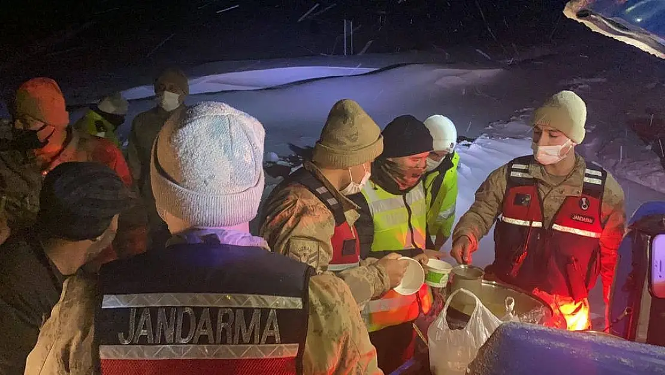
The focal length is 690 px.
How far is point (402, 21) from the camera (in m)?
2.322
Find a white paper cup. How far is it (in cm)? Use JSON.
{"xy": [411, 278], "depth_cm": 229.5}
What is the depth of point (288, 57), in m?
2.332
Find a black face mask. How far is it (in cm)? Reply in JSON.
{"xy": [29, 138], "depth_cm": 225.7}
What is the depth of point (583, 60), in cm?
230.0
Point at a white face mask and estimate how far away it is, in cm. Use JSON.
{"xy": [550, 152], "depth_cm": 230.5}
